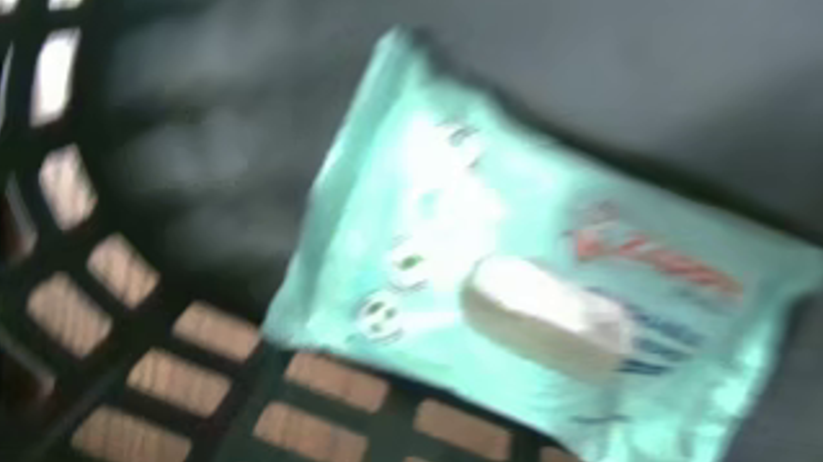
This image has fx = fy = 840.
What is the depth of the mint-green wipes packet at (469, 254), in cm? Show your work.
True size ≈ 12.7 cm
Edges: (317, 175), (752, 401)
Apparent size = √((752 - 317)² + (401 - 175)²) = 490 px
Depth = focal length · true size / apparent size = 840 · 12.7 / 490 = 21.8 cm
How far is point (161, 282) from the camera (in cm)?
23.0
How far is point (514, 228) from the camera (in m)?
0.209
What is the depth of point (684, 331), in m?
0.210
